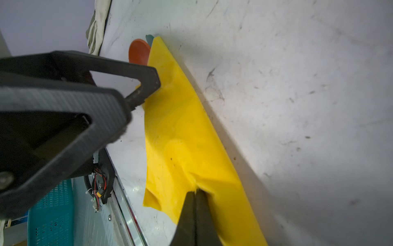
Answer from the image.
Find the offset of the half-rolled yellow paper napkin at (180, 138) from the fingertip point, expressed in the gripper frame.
0.008 m left, 0.031 m up, 0.021 m forward
